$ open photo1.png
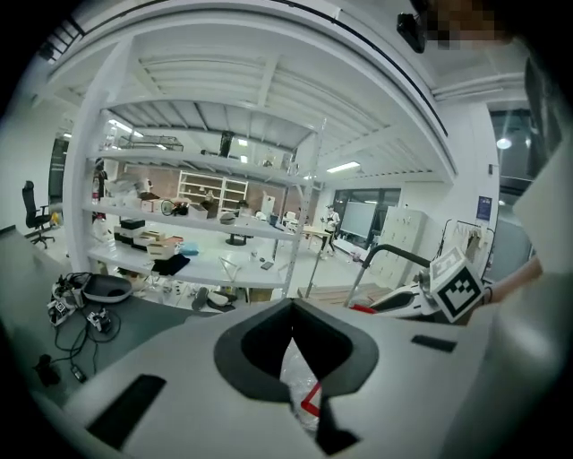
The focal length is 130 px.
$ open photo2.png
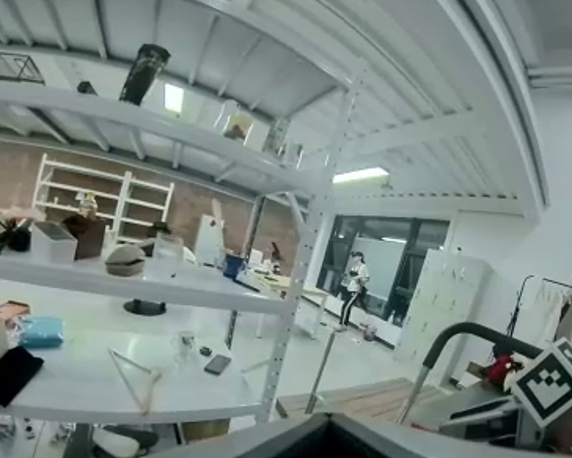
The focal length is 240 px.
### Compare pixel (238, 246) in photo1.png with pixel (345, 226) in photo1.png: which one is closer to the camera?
Pixel (238, 246) in photo1.png is nearer.

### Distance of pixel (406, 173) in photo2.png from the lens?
Roughly 3.49m.

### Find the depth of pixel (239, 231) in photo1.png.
About 0.88m.

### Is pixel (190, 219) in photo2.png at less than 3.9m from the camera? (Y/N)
N

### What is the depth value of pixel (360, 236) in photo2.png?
Maybe 5.36m.

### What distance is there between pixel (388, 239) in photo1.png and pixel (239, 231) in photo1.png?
Straight line: 3.44m.

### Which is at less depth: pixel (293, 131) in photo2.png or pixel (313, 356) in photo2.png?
Pixel (313, 356) in photo2.png, by the look of it.

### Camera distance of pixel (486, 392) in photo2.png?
Depth: 1.66m.

